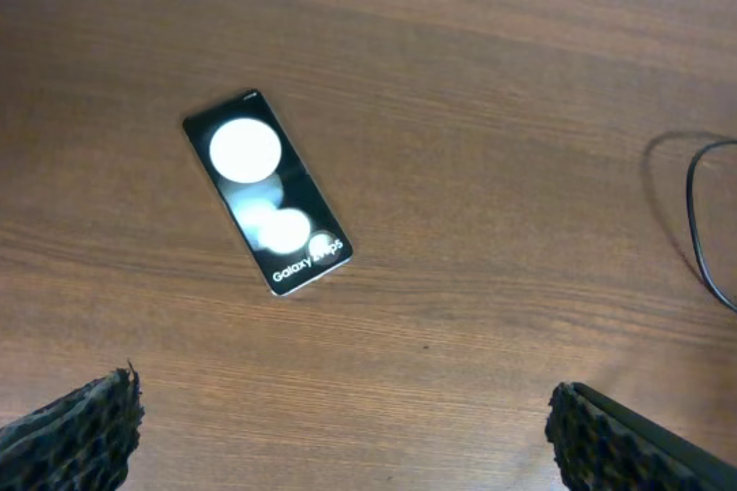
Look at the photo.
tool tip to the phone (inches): 11
